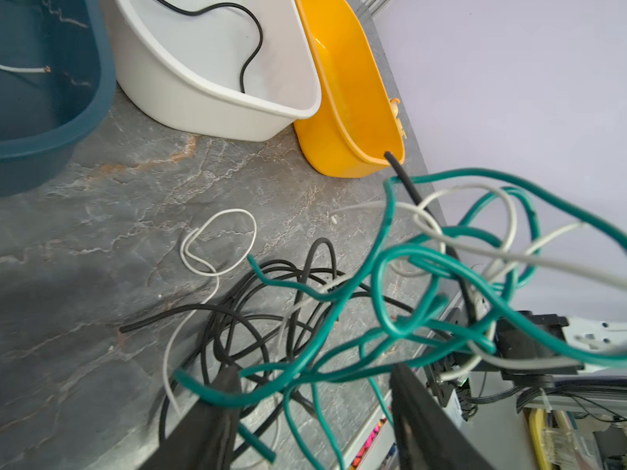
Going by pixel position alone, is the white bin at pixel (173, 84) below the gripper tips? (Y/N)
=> N.
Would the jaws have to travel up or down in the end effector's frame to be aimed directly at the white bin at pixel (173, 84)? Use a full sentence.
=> In the gripper's own frame, the vertical direction toward the white bin at pixel (173, 84) is up.
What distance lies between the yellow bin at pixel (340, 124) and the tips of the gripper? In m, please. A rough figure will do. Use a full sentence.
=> From the end effector fingertips to the yellow bin at pixel (340, 124) it is 0.22 meters.
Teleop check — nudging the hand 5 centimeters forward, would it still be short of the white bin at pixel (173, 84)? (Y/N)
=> Y
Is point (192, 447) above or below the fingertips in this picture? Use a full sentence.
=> In the picture, point (192, 447) is below the fingertips.
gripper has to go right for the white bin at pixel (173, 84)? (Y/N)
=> N
